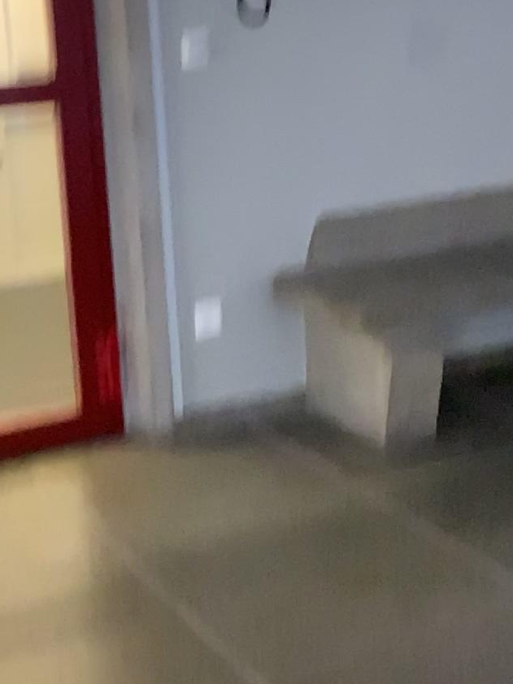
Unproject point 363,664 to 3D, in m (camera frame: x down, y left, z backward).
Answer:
(0.63, -0.21, -2.61)

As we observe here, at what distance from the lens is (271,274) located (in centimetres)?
398

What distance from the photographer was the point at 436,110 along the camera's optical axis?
413 centimetres

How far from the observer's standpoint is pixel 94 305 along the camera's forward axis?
3815 millimetres

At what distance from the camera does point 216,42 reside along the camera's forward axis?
12.2 feet

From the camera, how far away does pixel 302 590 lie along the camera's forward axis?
9.54ft

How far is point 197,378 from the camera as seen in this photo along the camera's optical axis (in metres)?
3.97

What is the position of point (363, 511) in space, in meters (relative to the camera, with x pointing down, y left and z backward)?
(0.42, -0.26, -3.31)

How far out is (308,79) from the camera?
389 cm

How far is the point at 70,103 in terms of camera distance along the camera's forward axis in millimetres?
3659

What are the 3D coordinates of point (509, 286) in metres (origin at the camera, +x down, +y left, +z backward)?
(-0.16, -0.72, -3.80)

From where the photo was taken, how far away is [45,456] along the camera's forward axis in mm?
3723
